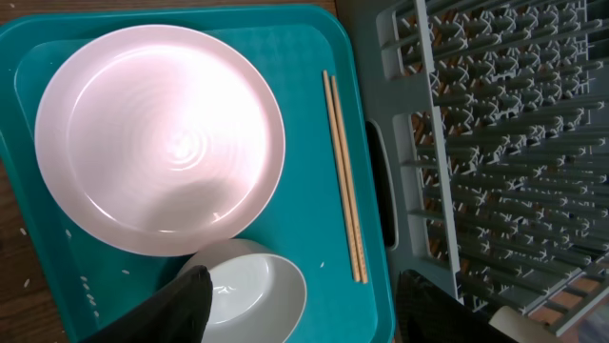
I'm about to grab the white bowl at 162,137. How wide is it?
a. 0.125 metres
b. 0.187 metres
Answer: b
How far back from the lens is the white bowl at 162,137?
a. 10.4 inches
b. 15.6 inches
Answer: a
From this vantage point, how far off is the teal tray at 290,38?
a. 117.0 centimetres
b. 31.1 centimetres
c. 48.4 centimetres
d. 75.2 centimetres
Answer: b
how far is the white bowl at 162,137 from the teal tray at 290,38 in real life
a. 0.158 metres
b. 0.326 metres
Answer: a
